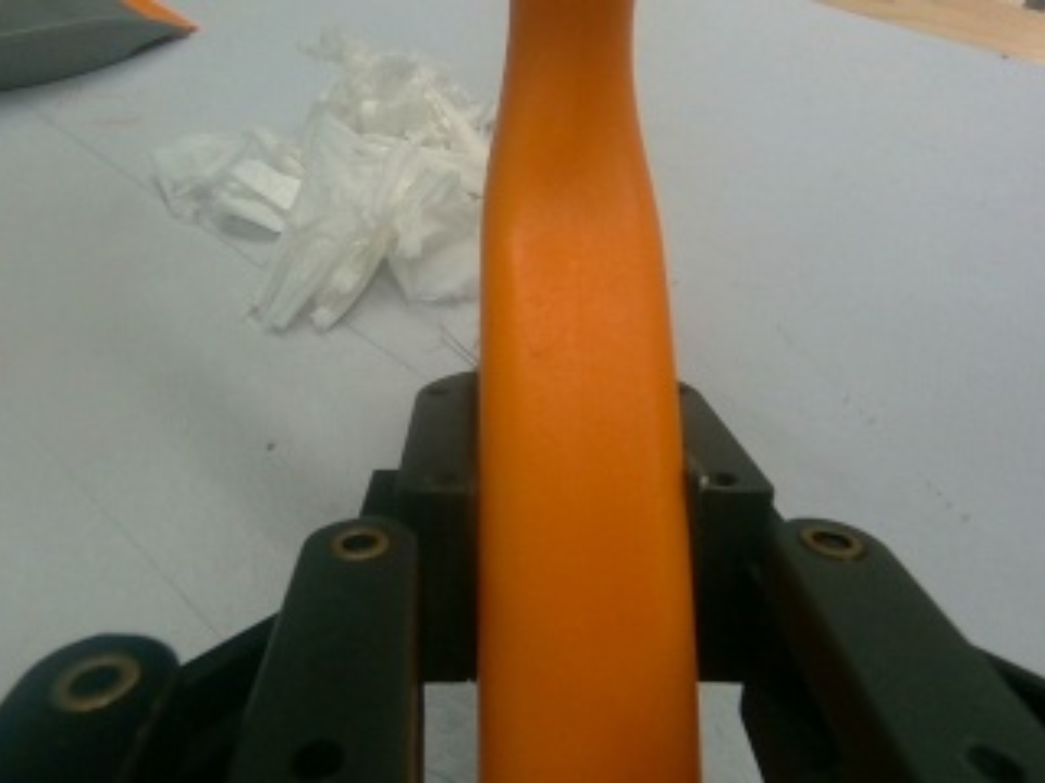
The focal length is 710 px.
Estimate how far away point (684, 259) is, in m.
0.25
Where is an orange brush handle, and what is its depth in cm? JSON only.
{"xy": [589, 644], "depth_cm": 7.0}
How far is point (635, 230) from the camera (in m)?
0.09
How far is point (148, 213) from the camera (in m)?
0.28
